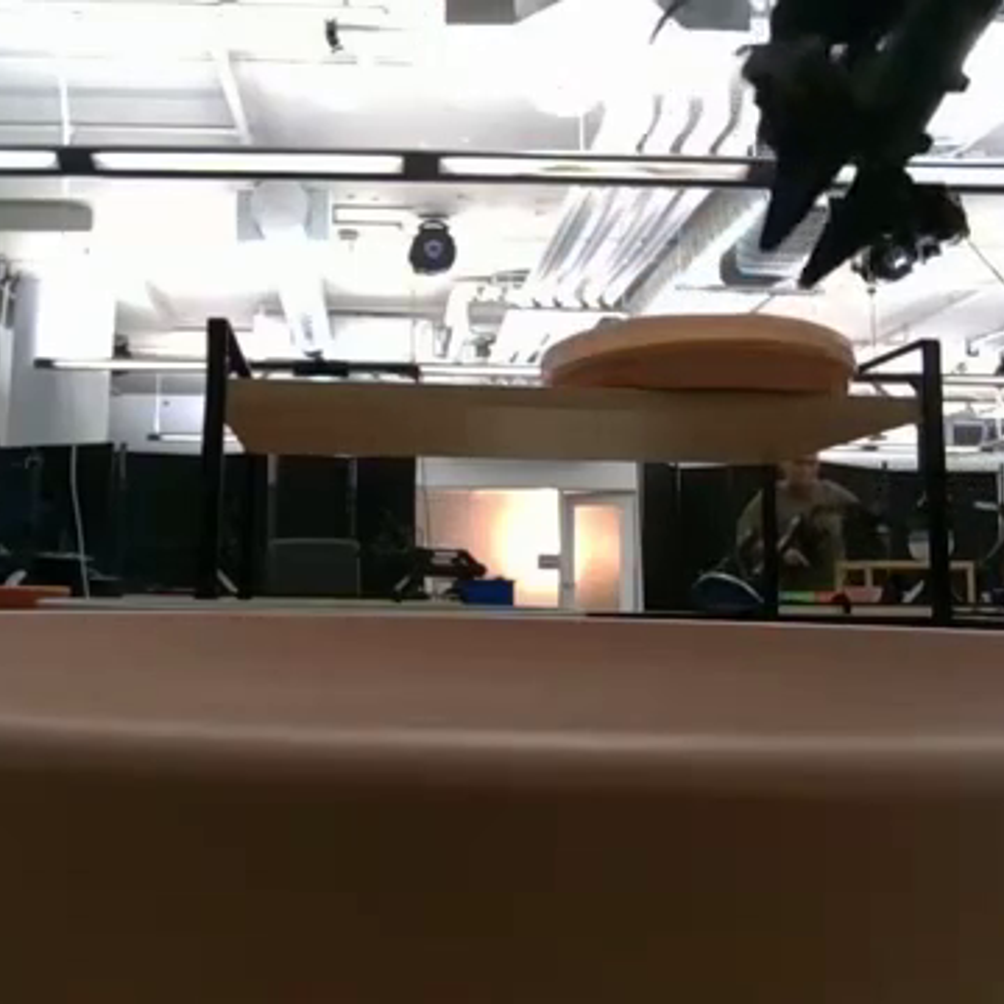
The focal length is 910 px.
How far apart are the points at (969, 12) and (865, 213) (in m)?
0.119
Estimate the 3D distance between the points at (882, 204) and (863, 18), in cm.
13.0
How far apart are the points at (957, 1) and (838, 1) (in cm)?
7.5
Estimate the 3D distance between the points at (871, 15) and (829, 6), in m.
0.026
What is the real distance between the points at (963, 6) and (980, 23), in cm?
1.7
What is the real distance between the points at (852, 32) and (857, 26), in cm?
0.6
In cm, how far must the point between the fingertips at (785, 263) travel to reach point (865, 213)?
5.8
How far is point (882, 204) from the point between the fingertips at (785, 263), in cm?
6.7
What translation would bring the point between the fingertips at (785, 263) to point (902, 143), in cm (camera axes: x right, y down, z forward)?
6.4, -6.9, -1.8
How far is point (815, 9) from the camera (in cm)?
60.0
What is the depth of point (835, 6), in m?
0.589
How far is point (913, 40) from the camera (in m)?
0.537
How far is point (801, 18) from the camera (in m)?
0.611
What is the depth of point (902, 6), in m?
0.549
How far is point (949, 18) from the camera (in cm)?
53.4
